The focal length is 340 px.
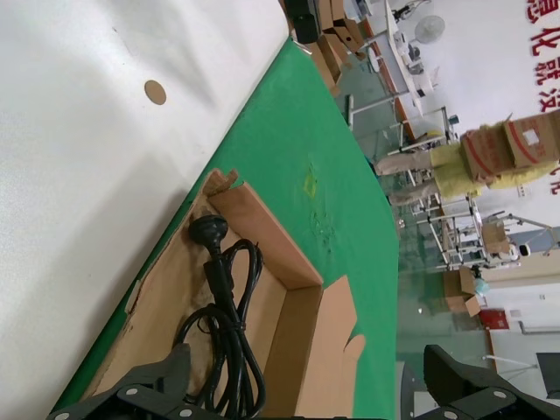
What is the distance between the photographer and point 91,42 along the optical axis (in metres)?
0.300

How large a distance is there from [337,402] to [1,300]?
0.426 m

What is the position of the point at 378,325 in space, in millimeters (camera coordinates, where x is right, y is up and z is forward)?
(193, -226, 683)

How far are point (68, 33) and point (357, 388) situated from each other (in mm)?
595

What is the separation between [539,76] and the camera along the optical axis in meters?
4.042

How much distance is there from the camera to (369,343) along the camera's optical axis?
63.0cm

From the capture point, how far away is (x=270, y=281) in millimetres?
428

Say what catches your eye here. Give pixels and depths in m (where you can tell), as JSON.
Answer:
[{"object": "cable", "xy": [222, 301]}, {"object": "box wall", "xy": [263, 222], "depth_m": 0.367}]

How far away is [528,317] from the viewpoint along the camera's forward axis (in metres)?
5.454

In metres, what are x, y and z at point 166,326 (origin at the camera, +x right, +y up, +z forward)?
(-0.099, -0.099, 0.293)

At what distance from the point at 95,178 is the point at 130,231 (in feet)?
0.167

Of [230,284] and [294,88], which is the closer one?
[230,284]

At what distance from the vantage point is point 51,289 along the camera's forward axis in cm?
23.2

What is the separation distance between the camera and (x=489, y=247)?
14.384 feet

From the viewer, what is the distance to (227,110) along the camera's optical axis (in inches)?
17.52

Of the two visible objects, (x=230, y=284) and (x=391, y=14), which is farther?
(x=391, y=14)

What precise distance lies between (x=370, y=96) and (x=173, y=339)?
14.672ft
